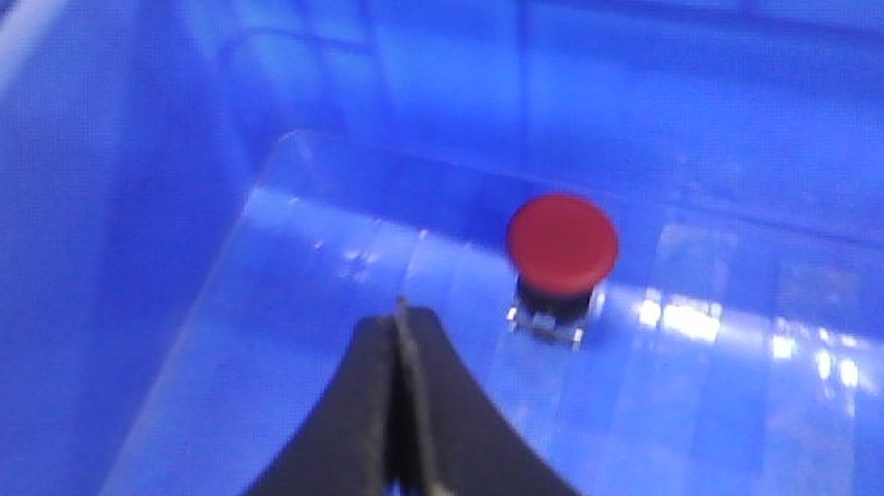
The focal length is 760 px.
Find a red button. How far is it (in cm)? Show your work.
Location: (562, 241)
Edges: (507, 244), (618, 244)
Size in the image = 618 − 507 = 111 px
Actual size ≈ 3.7 cm
Depth = focal length × actual size ÷ size in the image = 760 × 3.7 ÷ 111 = 25.3 cm
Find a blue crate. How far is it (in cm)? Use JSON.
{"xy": [272, 106], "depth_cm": 37.9}
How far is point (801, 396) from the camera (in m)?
0.30
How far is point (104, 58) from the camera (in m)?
0.27
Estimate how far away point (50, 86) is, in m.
0.25
